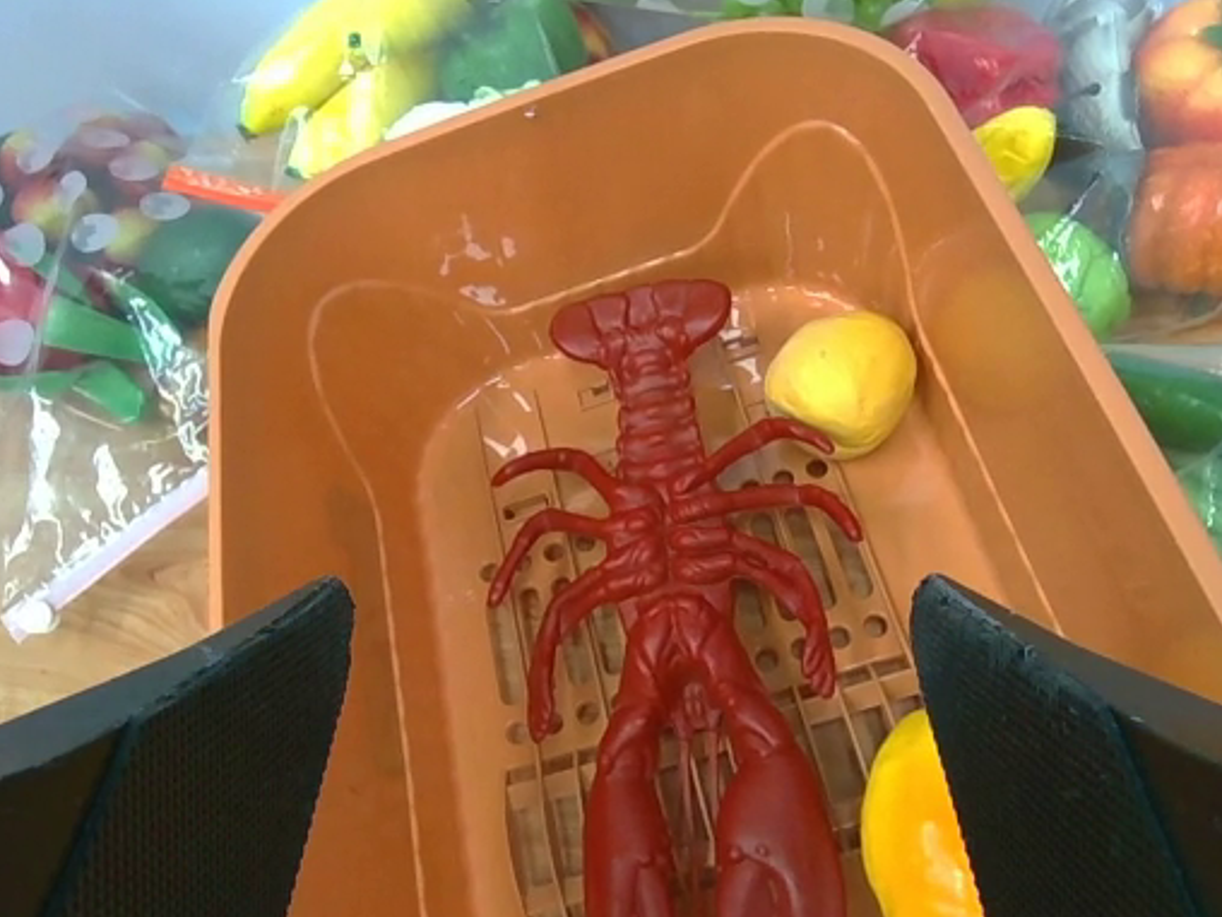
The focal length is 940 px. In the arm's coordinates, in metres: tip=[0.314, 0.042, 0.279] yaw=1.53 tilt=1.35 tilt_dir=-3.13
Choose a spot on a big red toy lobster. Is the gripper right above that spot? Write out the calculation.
Big red toy lobster: pixel (674, 564)
Spot straight below the gripper: (769, 792)
Offset right in the image ≈ -0.032 m
Offset up in the image ≈ 0.088 m
Image right, in the arm's axes = (cos(yaw), sin(yaw)) = (cos(1.53), sin(1.53)) = (0.041, 0.999)
Image up, in the arm's axes = (-sin(yaw), cos(yaw)) = (-0.999, 0.041)
Move = offset right × image right + offset up × image up = -0.032 × (0.041, 0.999) + 0.088 × (-0.999, 0.041) = (-0.089, -0.028) m
Target = tip + move = (0.314, 0.042) + (-0.089, -0.028) = (0.225, 0.014) m
Distance to move = √((-0.089)² + (-0.028)²) = 0.093 m
Lined up (within 0.02 m)? 0.093 ≥ 0.02, so no
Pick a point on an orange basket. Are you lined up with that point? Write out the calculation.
Orange basket: pixel (780, 160)
Spot straight below the gripper: (769, 792)
Offset right in the image ≈ 0.026 m
Offset up in the image ≈ 0.242 m
Image right, in the arm's axes = (cos(yaw), sin(yaw)) = (cos(1.53), sin(1.53)) = (0.041, 0.999)
Image up, in the arm's axes = (-sin(yaw), cos(yaw)) = (-0.999, 0.041)
Move = offset right × image right + offset up × image up = 0.026 × (0.041, 0.999) + 0.242 × (-0.999, 0.041) = (-0.241, 0.036) m
Target = tip + move = (0.314, 0.042) + (-0.241, 0.036) = (0.073, 0.078) m
Distance to move = √((-0.241)² + 0.036²) = 0.244 m
Lined up (within 0.02 m)? 0.244 ≥ 0.02, so no
